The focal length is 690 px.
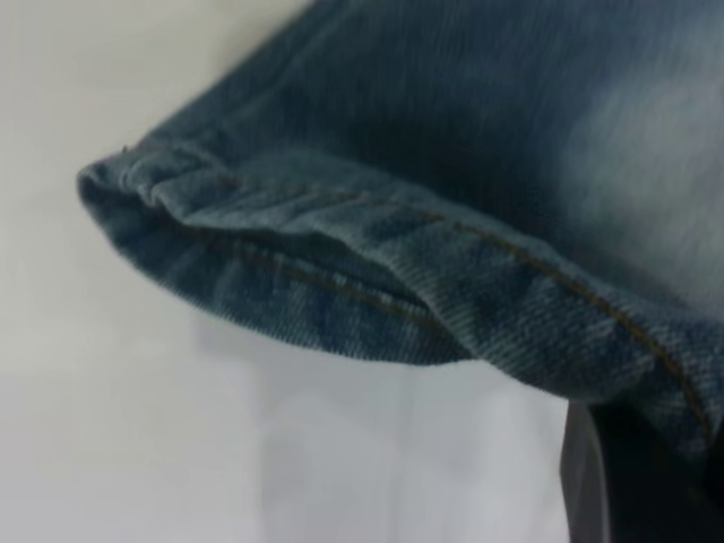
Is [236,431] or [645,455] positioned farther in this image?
[236,431]

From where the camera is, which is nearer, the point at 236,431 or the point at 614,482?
the point at 614,482

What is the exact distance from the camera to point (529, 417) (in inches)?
11.31

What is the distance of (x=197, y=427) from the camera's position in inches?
11.00

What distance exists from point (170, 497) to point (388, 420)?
0.094m

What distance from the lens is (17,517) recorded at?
28.4cm

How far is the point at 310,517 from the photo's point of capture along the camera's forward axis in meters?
0.292

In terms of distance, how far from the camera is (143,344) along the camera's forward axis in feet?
0.895

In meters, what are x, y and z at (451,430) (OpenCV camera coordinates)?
(0.034, 0.063, 0.287)

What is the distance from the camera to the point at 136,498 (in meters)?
0.284

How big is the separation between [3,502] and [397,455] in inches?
6.32

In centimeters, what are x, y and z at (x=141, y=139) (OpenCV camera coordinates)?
(-8.2, -5.1, 25.3)

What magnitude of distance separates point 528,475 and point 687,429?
198mm

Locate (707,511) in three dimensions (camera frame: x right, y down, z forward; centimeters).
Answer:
(4.1, 2.8, 8.5)

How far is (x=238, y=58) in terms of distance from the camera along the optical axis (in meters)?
0.254

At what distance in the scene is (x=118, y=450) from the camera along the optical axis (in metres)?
0.280

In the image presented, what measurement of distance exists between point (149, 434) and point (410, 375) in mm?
107

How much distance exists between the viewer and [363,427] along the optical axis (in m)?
0.285

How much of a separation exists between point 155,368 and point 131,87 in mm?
107

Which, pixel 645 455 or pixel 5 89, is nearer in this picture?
pixel 645 455

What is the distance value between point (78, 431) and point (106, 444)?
0.039 ft
